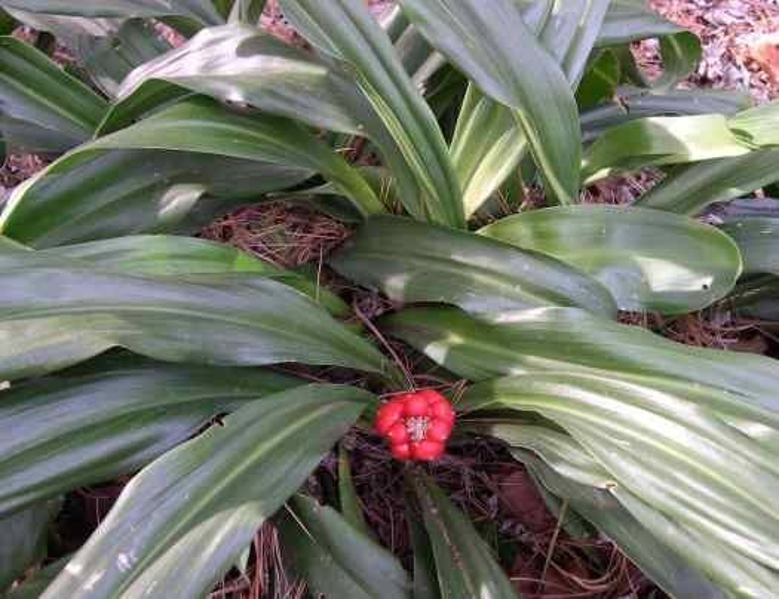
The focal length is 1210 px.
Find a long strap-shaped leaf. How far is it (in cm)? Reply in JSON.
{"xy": [187, 263], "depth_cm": 75.7}
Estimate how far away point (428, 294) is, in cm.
80.1
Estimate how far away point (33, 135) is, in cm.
90.2
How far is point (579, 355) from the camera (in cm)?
73.0
